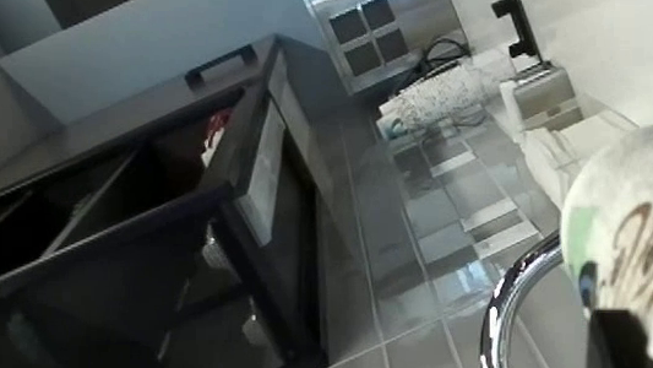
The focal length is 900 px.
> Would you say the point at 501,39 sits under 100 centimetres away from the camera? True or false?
False
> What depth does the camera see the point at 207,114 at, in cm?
~222.7 centimetres
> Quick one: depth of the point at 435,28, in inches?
~116.0 inches
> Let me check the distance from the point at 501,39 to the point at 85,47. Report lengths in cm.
~143.3 centimetres
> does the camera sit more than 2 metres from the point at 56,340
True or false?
False
